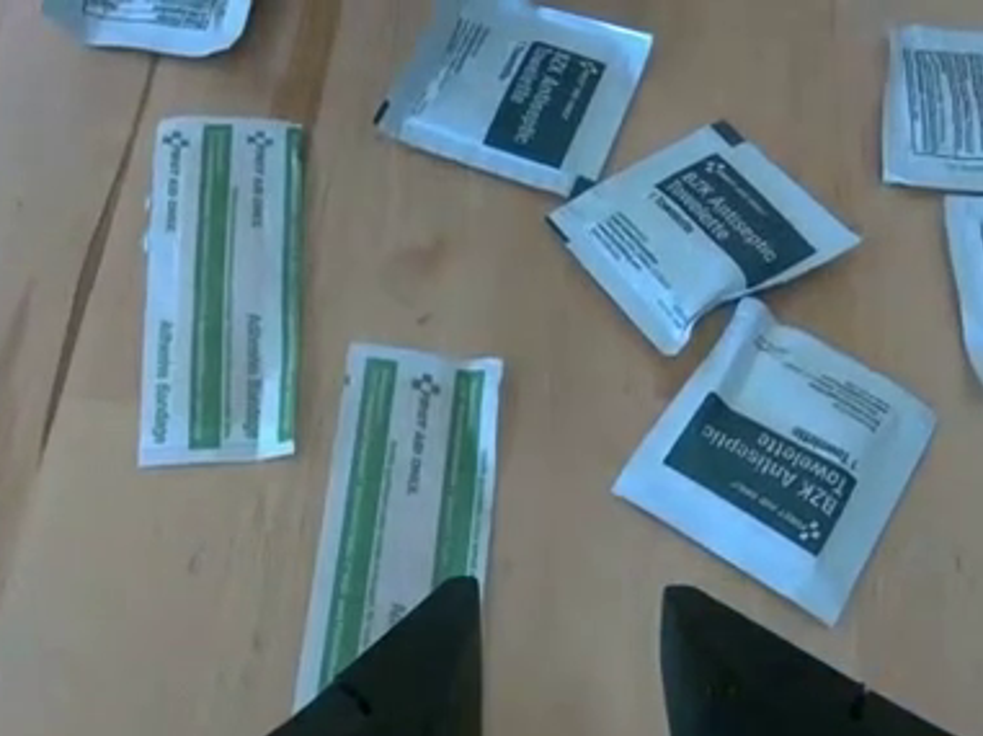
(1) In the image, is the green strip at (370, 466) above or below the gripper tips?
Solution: above
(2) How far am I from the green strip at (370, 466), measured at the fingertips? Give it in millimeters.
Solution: 82 millimeters
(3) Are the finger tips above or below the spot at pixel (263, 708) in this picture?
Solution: above
